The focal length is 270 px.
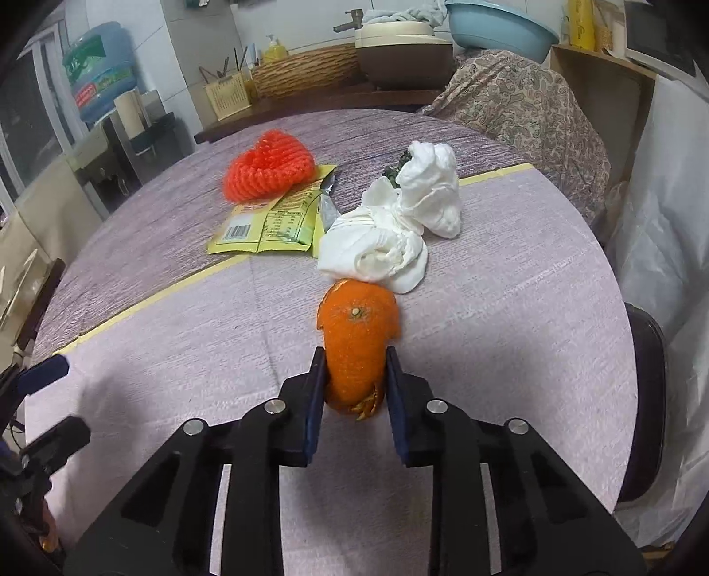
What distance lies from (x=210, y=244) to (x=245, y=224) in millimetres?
39

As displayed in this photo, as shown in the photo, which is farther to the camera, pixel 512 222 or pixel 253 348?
pixel 512 222

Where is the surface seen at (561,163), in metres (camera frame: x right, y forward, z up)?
(0.553, 0.523, 0.329)

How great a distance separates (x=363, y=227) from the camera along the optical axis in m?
0.167

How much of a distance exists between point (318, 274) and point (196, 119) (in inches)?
37.91

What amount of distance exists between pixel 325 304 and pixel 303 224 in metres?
0.084

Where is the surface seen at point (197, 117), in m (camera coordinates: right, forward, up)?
(-0.563, 0.710, 0.598)

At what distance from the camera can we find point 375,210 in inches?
6.90

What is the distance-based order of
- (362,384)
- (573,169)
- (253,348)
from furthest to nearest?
(573,169) > (253,348) > (362,384)

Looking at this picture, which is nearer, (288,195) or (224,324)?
(224,324)

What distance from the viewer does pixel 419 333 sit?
0.141 metres

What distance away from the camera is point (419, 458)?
6.4cm

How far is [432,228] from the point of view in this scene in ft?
0.540

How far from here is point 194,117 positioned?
0.706 metres

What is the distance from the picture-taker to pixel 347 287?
135 millimetres

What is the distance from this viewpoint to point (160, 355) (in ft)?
0.514

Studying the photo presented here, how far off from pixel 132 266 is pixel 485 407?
35.5cm

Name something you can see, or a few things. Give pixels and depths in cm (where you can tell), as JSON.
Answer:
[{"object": "red foam net", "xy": [266, 171]}, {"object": "yellow wrapper", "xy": [270, 224], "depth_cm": 19.8}, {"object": "crumpled white tissue", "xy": [399, 239], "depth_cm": 15.6}]
